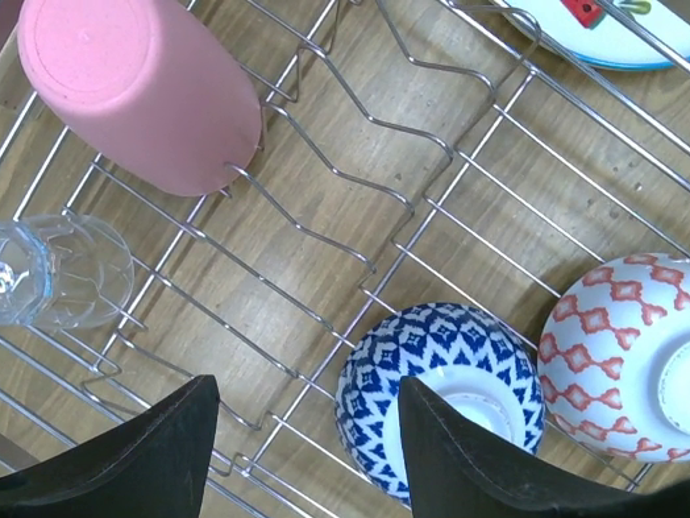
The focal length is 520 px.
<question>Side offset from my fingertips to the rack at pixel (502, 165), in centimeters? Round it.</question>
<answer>11 cm right</answer>
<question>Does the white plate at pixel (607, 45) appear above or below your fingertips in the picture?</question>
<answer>Above</answer>
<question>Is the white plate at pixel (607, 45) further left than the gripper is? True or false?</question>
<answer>False</answer>
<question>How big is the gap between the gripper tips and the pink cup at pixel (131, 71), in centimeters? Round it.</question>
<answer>~12 cm</answer>
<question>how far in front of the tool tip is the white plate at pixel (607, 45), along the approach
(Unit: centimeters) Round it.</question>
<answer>~22 cm</answer>
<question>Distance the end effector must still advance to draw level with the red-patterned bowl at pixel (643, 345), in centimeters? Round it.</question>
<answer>~6 cm</answer>
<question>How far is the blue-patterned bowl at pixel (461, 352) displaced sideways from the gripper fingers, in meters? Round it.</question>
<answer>0.07 m right</answer>
